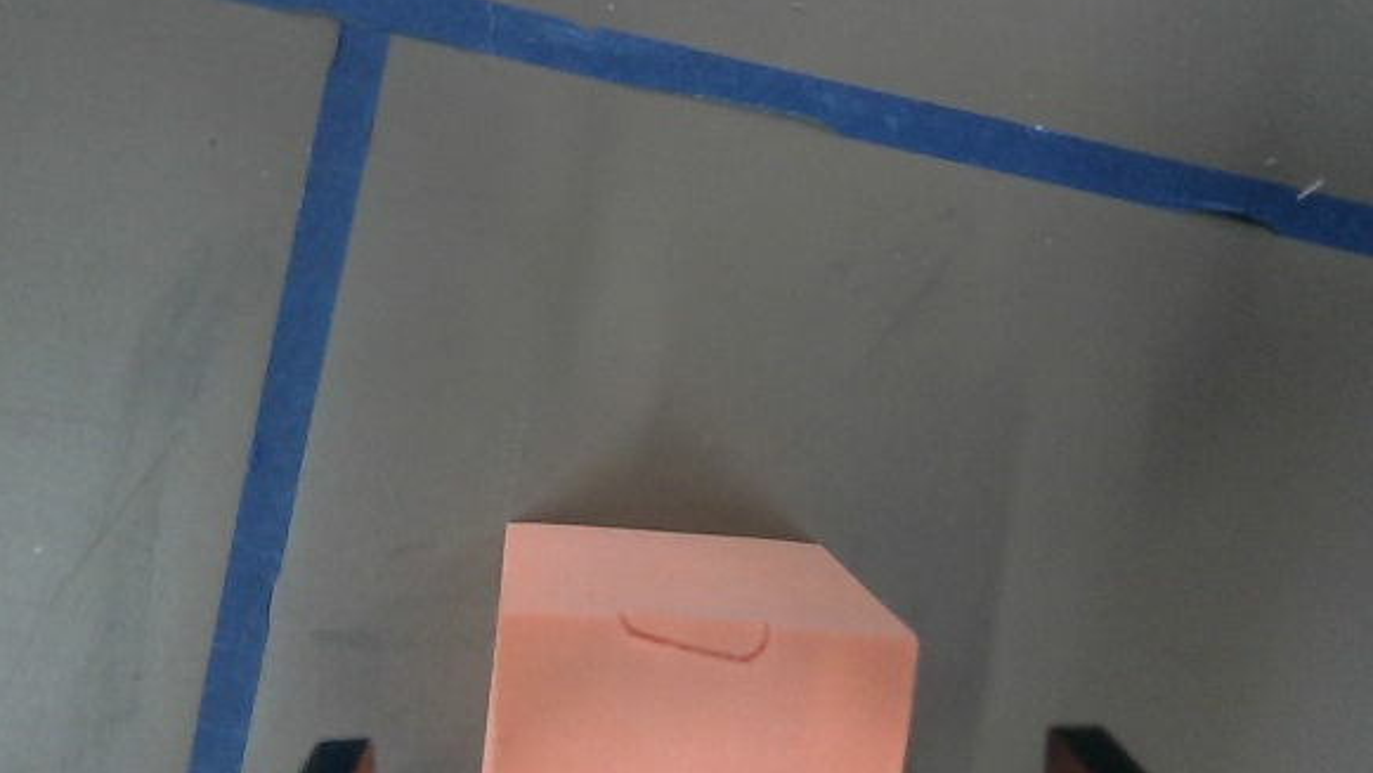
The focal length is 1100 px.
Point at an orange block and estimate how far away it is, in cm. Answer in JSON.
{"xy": [698, 726], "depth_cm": 15.5}
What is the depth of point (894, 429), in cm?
21.3
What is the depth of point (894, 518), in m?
0.215
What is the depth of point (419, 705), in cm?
21.2
